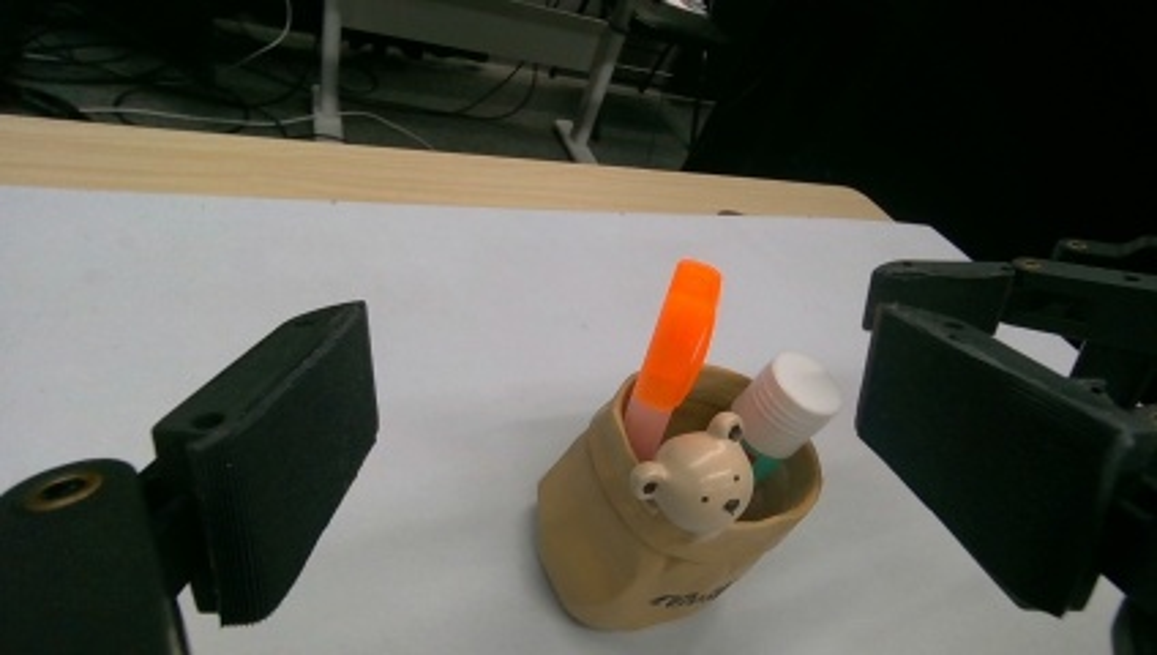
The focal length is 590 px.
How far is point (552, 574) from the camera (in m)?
0.22
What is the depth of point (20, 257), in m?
0.25
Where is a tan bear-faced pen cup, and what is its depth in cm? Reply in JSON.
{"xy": [637, 571], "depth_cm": 18.9}
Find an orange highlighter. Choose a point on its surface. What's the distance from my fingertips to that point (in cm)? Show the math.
Where the fingertips would meet: pixel (631, 338), depth ≈ 11.2 cm
Orange highlighter: pixel (680, 339), depth ≈ 16.2 cm
Forward = object depth − fingertip depth = 16.2 − 11.2 = 5.0 cm
Right of the fingertips ≈ 1.8 cm
Down from the fingertips ≈ 0.1 cm
Total distance = √(forward² + right² + down²) = √(5.0² + 1.8² + 0.1²) = 5.3 cm
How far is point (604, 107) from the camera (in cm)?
212.5
